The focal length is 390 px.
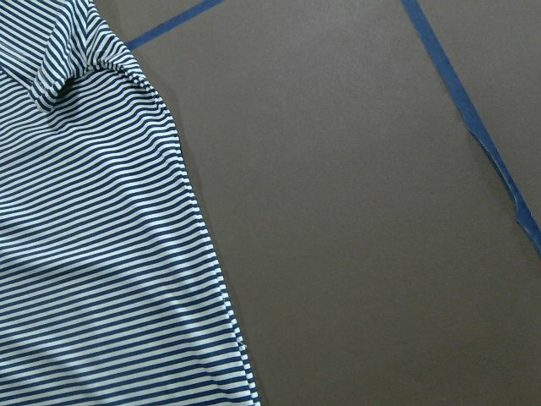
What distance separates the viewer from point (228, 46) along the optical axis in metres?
0.323

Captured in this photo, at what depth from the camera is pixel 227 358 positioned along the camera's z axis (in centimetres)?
27.0

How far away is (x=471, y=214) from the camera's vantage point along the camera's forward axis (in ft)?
0.827

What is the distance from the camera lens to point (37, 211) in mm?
338

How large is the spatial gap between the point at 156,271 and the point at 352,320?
15.0 cm

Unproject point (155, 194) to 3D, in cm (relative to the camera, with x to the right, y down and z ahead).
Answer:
(-9.2, -0.5, 31.3)

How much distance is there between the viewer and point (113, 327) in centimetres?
30.2

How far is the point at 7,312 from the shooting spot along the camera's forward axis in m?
0.327

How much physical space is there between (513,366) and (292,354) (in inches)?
5.27

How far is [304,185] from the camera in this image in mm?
285

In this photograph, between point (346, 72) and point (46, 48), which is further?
point (46, 48)

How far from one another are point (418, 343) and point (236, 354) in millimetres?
120

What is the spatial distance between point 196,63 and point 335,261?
0.199 m

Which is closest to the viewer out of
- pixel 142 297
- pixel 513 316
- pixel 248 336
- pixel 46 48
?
pixel 513 316

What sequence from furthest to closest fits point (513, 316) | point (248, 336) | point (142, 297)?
point (142, 297), point (248, 336), point (513, 316)

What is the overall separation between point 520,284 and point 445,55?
161 millimetres

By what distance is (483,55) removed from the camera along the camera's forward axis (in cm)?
26.8

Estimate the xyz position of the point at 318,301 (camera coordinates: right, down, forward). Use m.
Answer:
(0.032, 0.068, 0.268)

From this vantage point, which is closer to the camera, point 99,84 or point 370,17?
point 370,17

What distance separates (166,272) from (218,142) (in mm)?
109

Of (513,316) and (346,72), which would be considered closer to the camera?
(513,316)

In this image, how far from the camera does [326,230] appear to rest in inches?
10.82

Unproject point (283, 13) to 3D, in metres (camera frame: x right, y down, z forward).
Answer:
(0.010, -0.152, 0.315)
